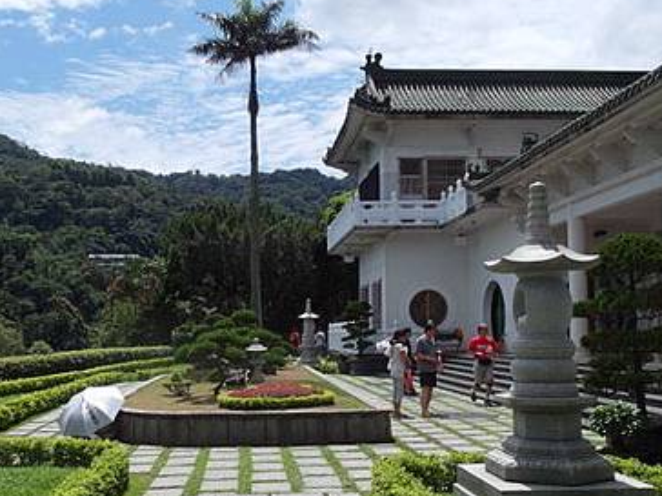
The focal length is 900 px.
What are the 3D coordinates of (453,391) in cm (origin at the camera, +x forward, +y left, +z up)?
(1823, -245, -289)

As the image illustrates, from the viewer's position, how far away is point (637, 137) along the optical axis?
13.7 metres

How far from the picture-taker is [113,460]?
8.14m

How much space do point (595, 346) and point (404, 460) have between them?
2.37 m

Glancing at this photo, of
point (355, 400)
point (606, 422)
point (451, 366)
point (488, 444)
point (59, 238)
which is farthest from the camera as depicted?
point (59, 238)

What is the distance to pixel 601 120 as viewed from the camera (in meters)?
13.1

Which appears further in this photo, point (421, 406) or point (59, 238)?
point (59, 238)

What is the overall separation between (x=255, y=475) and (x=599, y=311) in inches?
149

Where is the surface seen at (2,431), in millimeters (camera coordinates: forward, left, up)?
(13011, 4913, -2749)

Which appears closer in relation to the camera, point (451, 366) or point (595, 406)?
point (595, 406)

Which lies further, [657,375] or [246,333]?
[246,333]

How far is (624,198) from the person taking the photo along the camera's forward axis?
580 inches

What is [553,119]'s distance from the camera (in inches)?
1061

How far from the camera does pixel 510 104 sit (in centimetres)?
2743

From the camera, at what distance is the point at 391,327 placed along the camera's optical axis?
26.0 metres

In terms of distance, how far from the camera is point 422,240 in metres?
25.8

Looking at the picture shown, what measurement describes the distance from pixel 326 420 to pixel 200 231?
28.5m

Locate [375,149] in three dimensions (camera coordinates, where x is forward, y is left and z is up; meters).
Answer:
(27.72, -1.32, 2.96)

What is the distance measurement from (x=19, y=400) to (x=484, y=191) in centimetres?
1037

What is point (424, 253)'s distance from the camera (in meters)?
25.8

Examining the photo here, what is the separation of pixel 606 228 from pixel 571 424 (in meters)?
12.5

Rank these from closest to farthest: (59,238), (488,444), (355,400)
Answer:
(488,444)
(355,400)
(59,238)

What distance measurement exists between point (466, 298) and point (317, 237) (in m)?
14.7
